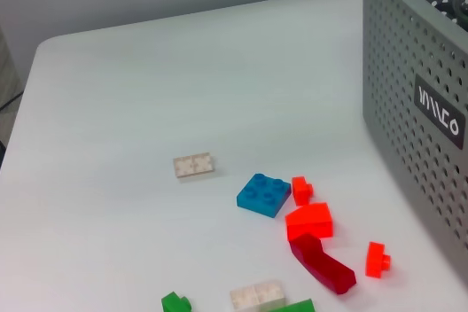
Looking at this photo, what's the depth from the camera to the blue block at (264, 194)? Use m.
0.41

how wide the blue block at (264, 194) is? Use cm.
3

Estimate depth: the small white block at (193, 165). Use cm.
46

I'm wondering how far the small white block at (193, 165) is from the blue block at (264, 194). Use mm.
79

